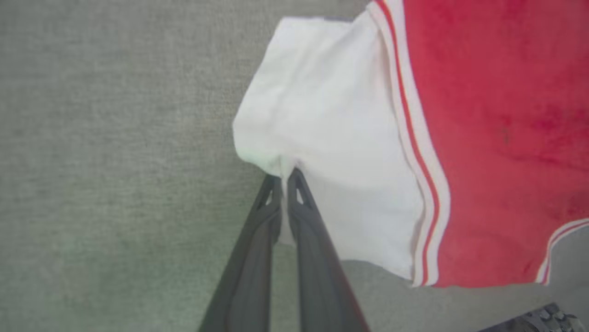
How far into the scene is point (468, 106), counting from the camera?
130 millimetres
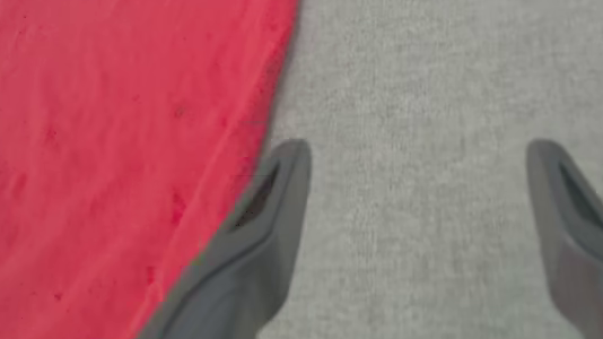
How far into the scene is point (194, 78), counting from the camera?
262 millimetres
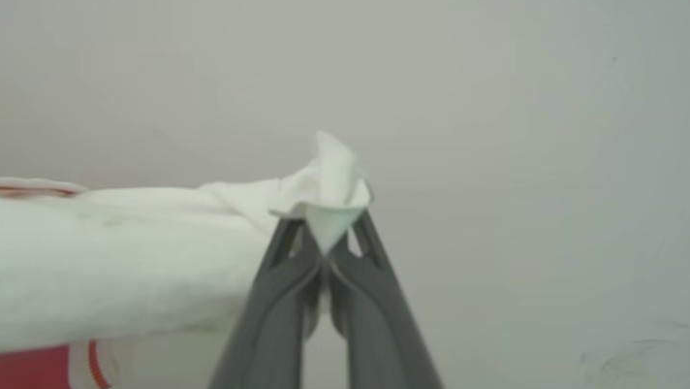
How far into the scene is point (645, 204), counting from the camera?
393 millimetres
